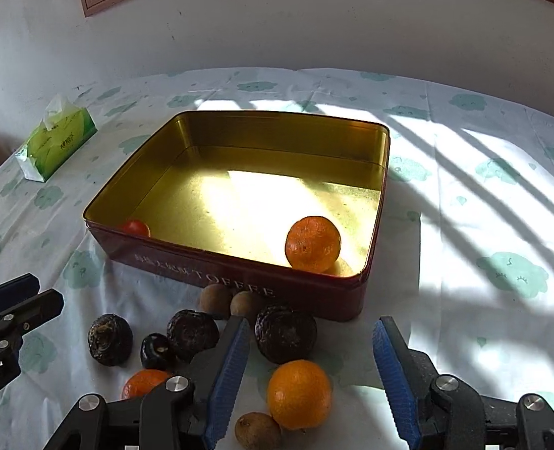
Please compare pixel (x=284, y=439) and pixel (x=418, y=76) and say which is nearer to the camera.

pixel (x=284, y=439)

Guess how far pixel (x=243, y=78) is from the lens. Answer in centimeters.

50.9

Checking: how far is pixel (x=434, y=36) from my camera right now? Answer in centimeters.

46.7

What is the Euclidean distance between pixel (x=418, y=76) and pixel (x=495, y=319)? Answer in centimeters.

54.2

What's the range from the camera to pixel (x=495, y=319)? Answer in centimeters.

17.4

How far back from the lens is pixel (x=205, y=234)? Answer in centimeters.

26.3

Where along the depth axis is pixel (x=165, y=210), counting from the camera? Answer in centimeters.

29.2

